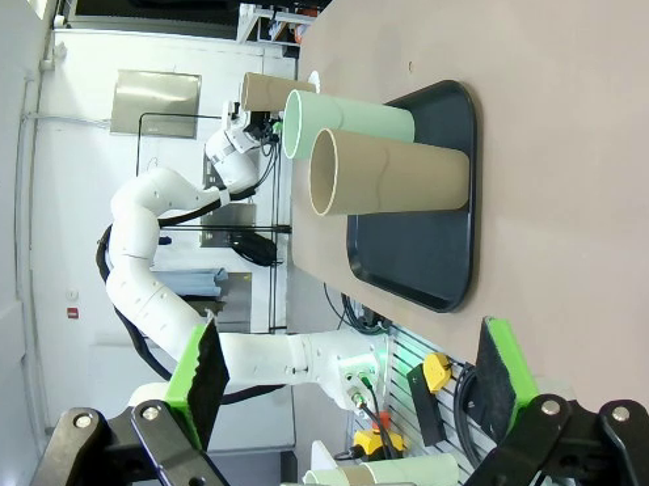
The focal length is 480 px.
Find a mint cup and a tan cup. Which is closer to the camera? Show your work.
Mint cup: pixel (310, 114), depth ≈ 54.5 cm
Tan cup: pixel (359, 173), depth ≈ 43.1 cm
Comparison: 43.1 < 54.5
Closer to the camera: tan cup
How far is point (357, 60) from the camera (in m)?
0.810
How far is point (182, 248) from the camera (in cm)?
406.7
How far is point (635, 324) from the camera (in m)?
0.292
